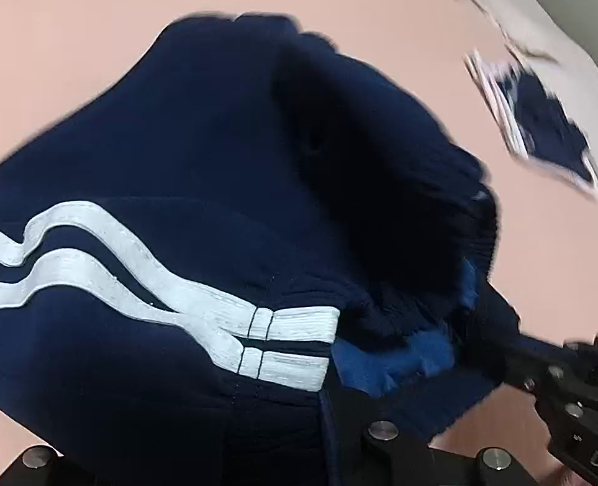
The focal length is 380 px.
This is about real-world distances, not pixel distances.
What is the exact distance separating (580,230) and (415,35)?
32.5cm

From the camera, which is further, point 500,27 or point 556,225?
point 500,27

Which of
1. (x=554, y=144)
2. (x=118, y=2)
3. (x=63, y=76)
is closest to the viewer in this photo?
(x=63, y=76)

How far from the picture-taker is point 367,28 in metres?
0.377

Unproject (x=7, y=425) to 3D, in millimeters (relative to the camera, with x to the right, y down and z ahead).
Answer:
(-124, 79, 115)

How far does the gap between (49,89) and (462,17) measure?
0.664 m

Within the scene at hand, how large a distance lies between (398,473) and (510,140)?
0.420m

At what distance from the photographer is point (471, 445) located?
0.206 meters

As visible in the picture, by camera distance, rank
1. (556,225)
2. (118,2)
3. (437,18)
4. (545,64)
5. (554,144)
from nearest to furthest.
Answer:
(118,2) → (556,225) → (554,144) → (437,18) → (545,64)

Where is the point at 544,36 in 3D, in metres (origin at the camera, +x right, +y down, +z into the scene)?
(0.591, -0.487, 0.667)

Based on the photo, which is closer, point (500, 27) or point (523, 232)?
point (523, 232)

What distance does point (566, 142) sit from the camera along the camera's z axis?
0.445 metres

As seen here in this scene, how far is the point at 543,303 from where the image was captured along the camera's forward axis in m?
0.296

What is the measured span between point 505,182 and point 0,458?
44.5 centimetres

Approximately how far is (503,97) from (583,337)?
29.2 centimetres

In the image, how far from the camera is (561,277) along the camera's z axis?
32.8cm

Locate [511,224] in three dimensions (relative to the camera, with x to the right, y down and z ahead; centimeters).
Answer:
(20.1, -1.8, 32.0)

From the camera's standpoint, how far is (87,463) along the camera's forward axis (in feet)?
0.197

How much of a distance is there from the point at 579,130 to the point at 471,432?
0.531 meters

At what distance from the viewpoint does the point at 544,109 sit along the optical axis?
1.400ft

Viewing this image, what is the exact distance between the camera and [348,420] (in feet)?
0.259

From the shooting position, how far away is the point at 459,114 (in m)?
0.367

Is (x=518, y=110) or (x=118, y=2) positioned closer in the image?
(x=118, y=2)
